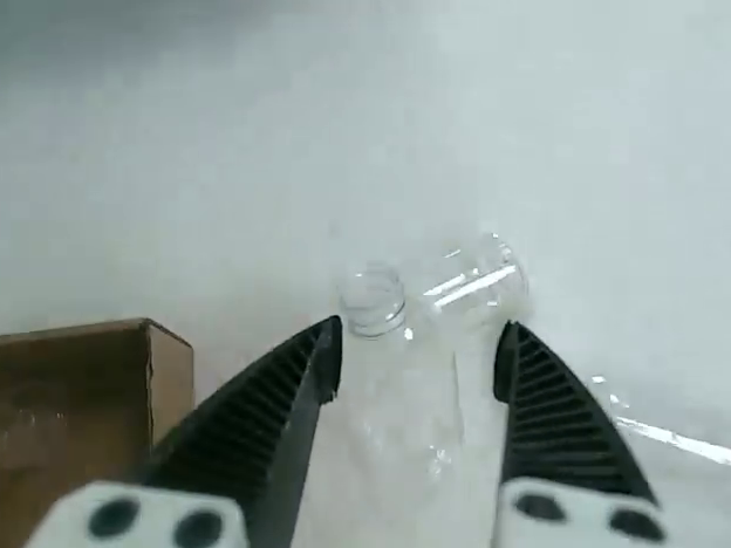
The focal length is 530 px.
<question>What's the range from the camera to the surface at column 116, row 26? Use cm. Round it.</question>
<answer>approximately 31 cm</answer>
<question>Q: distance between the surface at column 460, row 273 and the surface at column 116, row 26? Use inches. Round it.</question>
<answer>approximately 10 in</answer>
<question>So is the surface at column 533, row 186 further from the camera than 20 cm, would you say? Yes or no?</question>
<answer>yes</answer>
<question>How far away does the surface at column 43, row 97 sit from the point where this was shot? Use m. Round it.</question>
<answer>approximately 0.30 m</answer>
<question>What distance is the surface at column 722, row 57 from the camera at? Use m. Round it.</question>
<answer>approximately 0.28 m</answer>
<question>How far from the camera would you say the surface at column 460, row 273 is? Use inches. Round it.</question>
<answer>approximately 10 in</answer>
